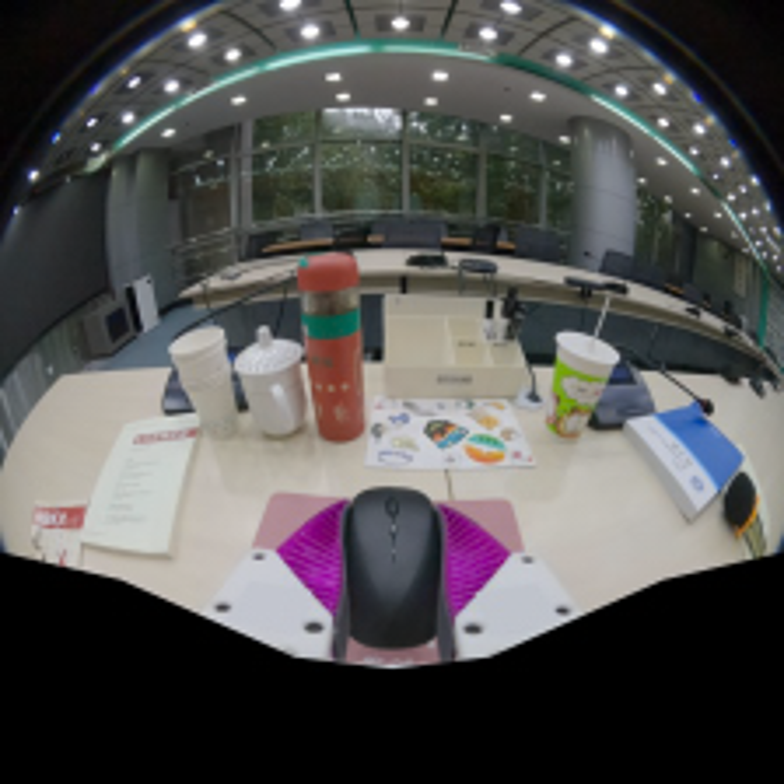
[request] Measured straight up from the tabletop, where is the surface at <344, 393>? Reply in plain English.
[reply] Its height is 2.9 inches.
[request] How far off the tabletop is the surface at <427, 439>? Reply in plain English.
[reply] Its height is 0.0 inches.
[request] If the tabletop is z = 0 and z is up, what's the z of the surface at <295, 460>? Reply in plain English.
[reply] It's 0.0 inches up.
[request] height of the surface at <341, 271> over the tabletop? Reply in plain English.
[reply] It's 8.3 inches up.
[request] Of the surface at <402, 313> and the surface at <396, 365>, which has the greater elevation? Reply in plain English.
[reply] It's the surface at <402, 313>.
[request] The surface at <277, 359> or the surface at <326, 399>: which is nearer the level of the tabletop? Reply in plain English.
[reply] The surface at <326, 399> is lower.
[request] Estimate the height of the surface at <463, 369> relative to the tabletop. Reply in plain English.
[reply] Its height is 2.0 inches.
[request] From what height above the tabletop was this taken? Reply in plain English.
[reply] The camera is at 10.4 inches.
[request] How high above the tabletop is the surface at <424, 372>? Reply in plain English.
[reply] It's 1.8 inches up.
